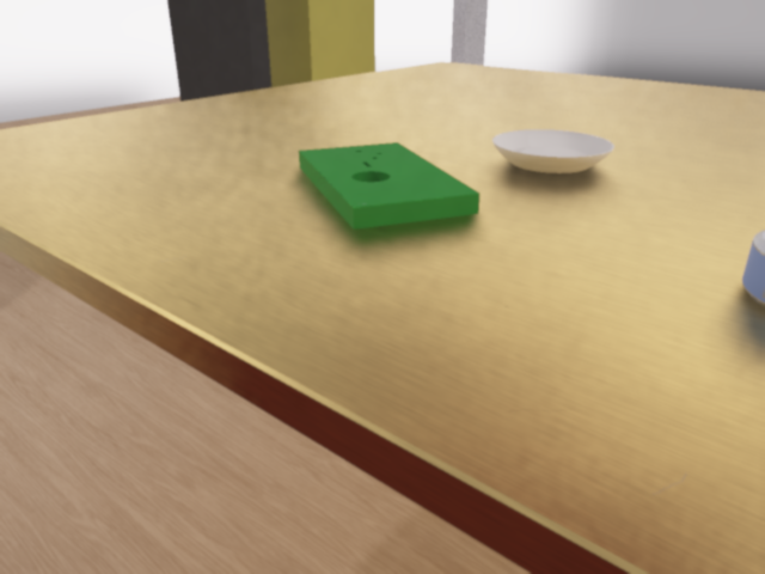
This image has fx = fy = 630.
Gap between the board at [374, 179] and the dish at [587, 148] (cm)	8.3 centimetres
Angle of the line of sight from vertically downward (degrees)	64°
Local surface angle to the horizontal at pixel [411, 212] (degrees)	90°
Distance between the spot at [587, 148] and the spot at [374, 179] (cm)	25.5 centimetres
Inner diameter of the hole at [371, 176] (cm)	3.4 centimetres
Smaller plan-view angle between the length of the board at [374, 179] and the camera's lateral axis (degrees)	70°
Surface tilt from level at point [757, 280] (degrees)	90°
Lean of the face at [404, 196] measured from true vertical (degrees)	88°
